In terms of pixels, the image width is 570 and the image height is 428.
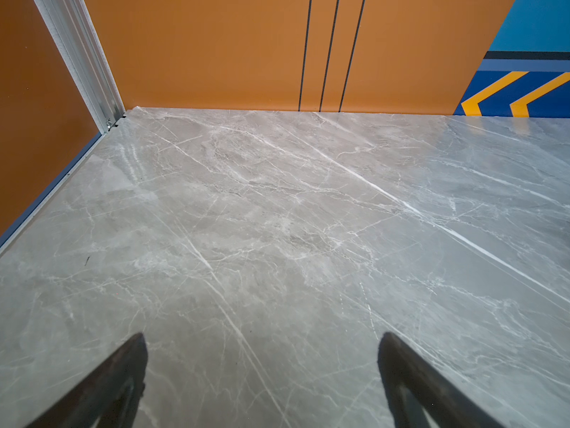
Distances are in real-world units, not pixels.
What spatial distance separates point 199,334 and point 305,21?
39.6cm

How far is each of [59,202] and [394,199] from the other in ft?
1.206

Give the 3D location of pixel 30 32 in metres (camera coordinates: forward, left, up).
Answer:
(0.269, 0.315, 0.210)

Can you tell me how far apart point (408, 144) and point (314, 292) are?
26.9 cm

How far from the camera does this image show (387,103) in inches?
17.10

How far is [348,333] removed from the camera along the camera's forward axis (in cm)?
17.7

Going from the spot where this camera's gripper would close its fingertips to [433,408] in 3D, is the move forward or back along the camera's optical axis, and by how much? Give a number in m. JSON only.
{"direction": "back", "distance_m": 0.023}

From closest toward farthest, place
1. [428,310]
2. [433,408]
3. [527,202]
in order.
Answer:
[433,408]
[428,310]
[527,202]

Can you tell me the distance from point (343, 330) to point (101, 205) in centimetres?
26.2

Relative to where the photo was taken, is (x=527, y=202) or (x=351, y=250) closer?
(x=351, y=250)

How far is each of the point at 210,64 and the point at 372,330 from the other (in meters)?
0.405

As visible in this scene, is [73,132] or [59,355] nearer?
[59,355]

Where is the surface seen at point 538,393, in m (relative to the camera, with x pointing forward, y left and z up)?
(0.164, -0.157, -0.104)

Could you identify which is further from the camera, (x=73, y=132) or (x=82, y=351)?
(x=73, y=132)

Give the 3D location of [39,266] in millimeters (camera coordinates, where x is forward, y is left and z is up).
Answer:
(190, 212, -42)

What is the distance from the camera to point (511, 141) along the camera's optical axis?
0.378m

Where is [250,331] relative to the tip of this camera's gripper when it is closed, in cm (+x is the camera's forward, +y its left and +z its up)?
(7.7, 1.7, -2.9)

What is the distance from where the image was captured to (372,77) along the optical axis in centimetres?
40.6

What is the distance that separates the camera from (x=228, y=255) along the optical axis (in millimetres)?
211

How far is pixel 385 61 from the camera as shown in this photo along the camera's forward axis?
391mm

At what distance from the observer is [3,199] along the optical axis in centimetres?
24.5

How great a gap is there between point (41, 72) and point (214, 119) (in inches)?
8.87

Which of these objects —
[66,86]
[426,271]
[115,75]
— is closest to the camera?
[426,271]

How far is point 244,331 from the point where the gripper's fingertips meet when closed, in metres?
0.085

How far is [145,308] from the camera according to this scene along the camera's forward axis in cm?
17.5

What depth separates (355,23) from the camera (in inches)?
13.91

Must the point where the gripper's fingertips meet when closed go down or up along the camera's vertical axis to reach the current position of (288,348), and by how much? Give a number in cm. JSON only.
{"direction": "down", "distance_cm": 3.7}
